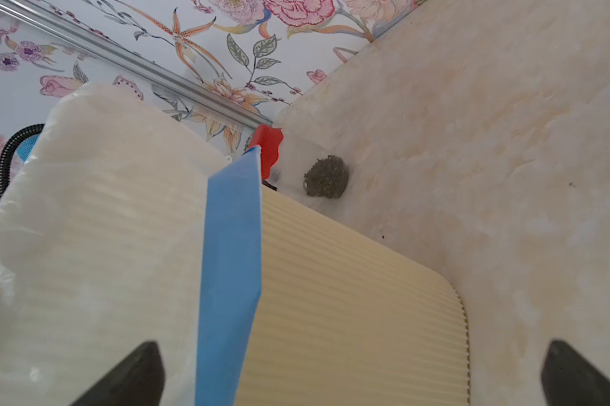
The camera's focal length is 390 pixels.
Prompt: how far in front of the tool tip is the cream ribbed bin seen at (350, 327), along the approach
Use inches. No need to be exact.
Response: 4 inches

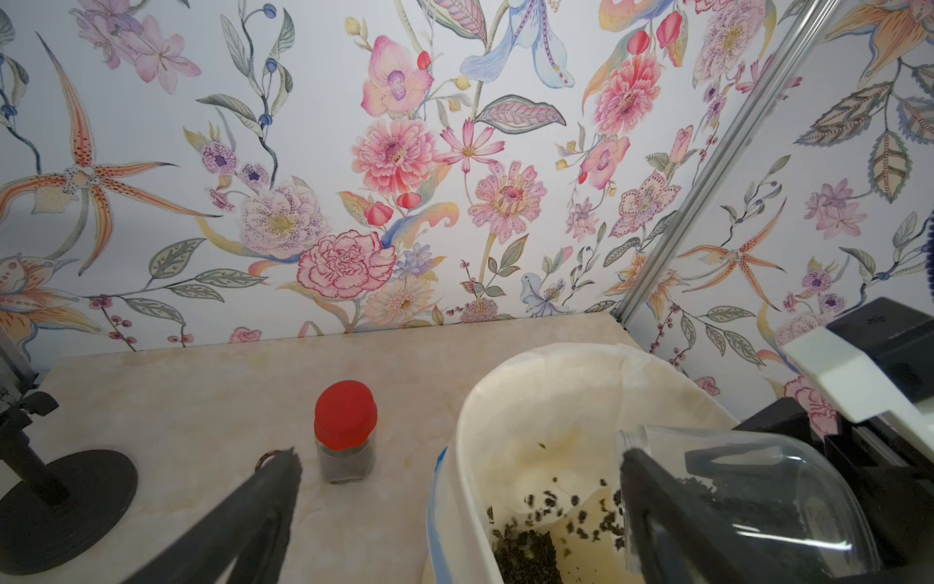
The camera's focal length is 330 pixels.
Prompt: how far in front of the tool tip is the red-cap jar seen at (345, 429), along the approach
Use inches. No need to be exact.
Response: 8 inches

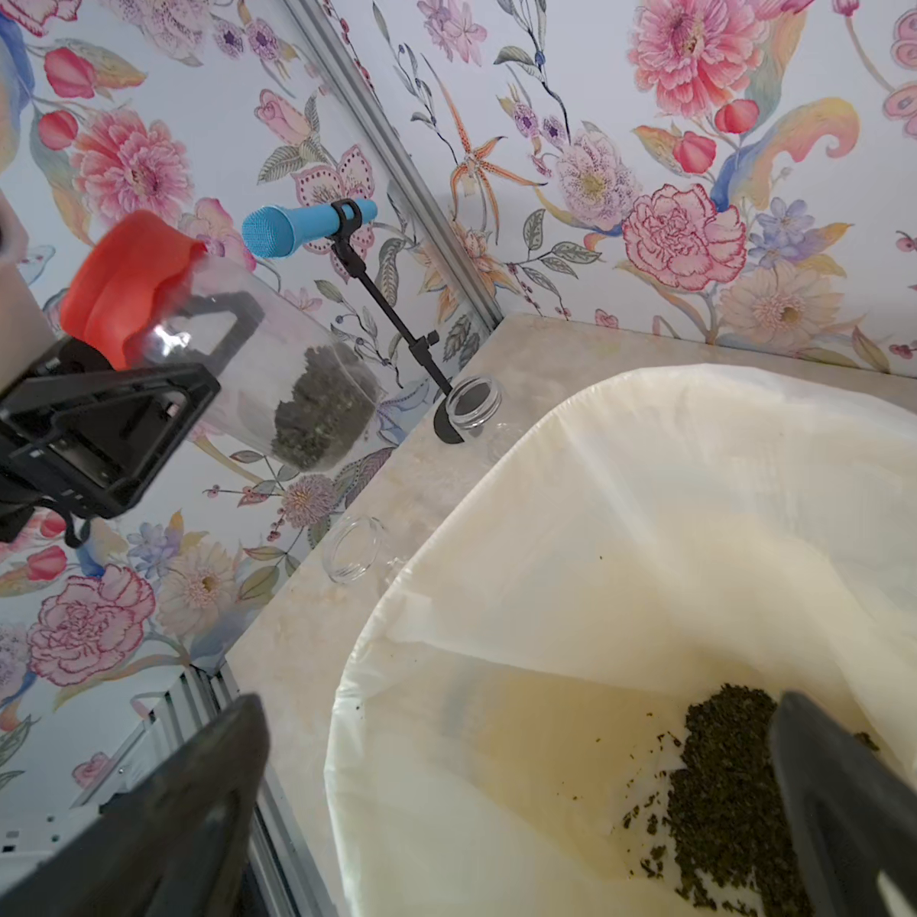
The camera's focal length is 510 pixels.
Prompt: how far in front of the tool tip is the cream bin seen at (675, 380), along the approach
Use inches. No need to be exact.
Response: 7 inches

